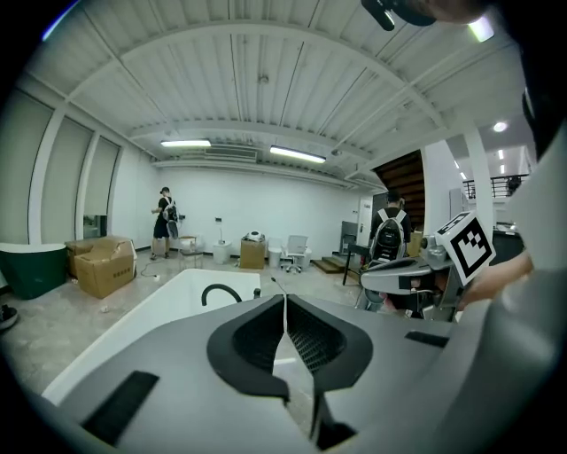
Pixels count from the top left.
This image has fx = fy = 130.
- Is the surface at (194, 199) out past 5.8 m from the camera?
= no
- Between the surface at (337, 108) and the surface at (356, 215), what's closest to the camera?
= surface at (337, 108)
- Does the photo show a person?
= yes
